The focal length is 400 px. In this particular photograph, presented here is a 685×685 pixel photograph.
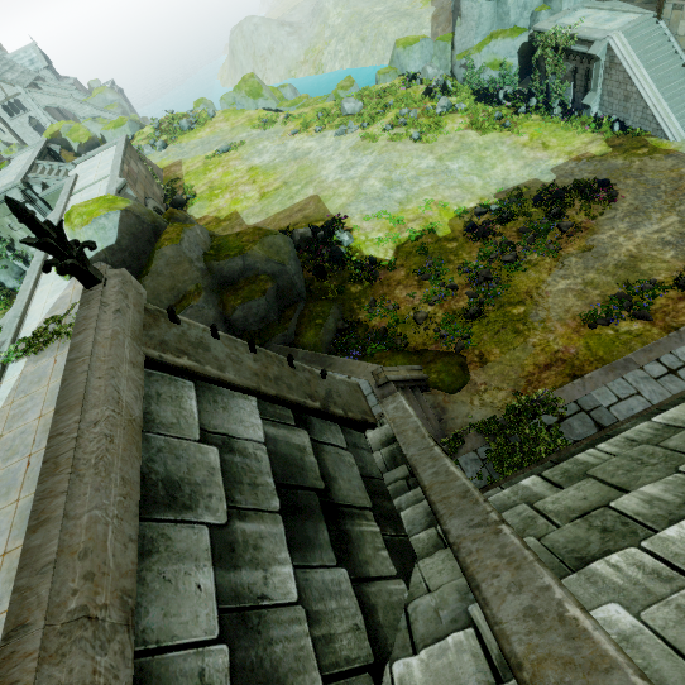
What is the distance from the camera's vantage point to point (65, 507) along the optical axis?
85.8 inches

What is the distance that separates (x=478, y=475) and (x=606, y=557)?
8.68 meters

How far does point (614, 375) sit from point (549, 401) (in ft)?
6.93

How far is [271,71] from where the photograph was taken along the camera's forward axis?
66.5m

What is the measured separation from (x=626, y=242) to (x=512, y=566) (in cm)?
1748

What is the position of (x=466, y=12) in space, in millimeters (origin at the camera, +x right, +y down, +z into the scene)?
(8147, -21680, 25718)

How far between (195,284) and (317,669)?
15.7m

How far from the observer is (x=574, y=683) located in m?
2.25

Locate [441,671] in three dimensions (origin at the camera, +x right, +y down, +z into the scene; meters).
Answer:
(0.68, 2.26, 2.90)

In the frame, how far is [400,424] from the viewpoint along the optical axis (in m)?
8.39

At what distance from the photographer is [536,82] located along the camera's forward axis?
25360 millimetres

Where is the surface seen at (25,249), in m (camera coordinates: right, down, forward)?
(-22.04, -6.51, 27.54)

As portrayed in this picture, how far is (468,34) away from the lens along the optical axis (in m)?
26.6

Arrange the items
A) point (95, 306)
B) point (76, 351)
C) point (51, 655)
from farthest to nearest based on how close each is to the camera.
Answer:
point (95, 306) → point (76, 351) → point (51, 655)

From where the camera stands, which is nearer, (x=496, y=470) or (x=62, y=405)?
(x=62, y=405)

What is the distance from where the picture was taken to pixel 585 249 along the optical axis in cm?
1675

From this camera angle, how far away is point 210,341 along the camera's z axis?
4.27m

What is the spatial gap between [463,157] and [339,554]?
77.6 feet

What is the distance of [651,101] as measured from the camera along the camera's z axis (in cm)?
1908

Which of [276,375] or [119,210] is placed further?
[119,210]

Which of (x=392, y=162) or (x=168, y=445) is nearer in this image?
(x=168, y=445)

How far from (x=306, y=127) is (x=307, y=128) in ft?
0.66

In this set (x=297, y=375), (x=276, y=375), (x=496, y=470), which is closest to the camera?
(x=276, y=375)
